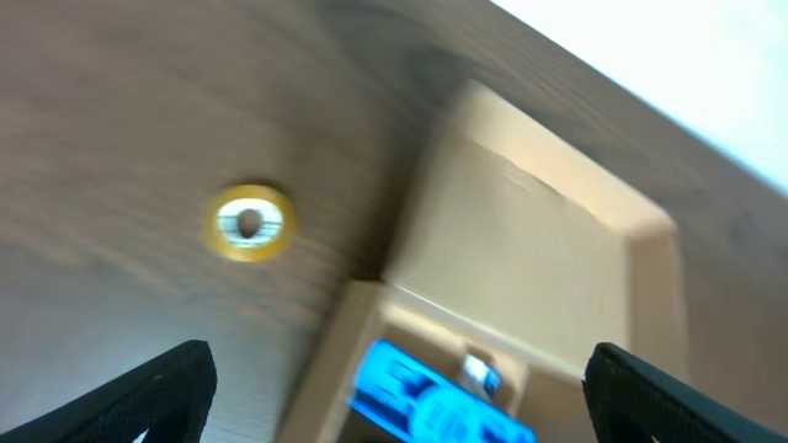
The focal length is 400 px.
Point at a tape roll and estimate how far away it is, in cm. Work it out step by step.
Position in the image: (250, 198)
Edges: (205, 223), (294, 223)
Size in the image = 294 - 205 = 89 px
True size ≈ 6.4 cm
Depth = focal length * true size / size in the image = 400 * 6.4 / 89 = 28.8 cm
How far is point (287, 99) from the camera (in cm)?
31.4
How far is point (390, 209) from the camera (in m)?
0.33
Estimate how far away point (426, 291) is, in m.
0.23
